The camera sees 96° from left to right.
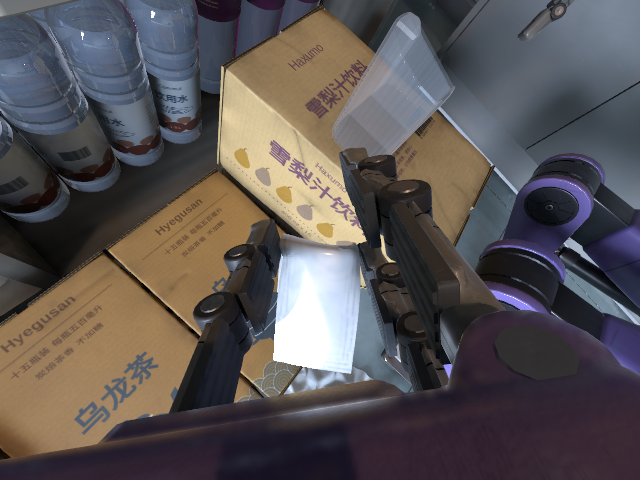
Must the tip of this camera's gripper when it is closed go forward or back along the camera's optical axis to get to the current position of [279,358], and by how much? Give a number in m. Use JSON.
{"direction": "forward", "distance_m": 0.025}

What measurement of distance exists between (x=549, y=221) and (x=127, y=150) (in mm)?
711

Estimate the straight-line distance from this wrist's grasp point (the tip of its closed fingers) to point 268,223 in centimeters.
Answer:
2.8

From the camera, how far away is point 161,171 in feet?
1.910

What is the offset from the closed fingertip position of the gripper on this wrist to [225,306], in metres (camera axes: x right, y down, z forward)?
(-0.030, 0.021, -0.048)

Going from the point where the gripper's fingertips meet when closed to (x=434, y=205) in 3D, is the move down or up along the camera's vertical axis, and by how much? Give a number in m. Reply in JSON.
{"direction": "up", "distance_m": 0.045}

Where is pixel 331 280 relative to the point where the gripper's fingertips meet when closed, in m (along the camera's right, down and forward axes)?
(0.009, 0.020, 0.008)

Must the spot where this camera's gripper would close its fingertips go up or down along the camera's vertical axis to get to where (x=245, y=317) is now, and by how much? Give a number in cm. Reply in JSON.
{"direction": "down", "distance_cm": 3.0}

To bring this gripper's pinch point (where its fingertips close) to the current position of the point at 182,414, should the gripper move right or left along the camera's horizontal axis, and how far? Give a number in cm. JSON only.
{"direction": "left", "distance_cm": 1.8}

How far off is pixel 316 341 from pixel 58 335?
37.7 cm

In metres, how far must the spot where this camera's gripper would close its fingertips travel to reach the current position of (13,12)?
0.245

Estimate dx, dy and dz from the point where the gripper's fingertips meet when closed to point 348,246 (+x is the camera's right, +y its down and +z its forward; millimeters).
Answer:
(18, 2, 10)

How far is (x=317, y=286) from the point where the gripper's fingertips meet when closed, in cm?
2.5

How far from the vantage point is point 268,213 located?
551 millimetres

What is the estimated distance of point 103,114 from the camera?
1.418 ft

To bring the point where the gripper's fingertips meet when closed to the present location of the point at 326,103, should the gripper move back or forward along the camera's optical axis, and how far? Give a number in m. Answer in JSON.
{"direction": "forward", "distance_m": 0.205}

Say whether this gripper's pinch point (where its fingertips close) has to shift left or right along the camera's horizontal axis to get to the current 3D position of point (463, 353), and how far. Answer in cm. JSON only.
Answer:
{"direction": "right", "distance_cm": 1.9}

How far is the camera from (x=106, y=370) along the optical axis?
36.2 cm

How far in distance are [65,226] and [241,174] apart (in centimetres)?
32.1

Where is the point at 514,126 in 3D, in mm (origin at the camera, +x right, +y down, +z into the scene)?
(598, -349, 894)
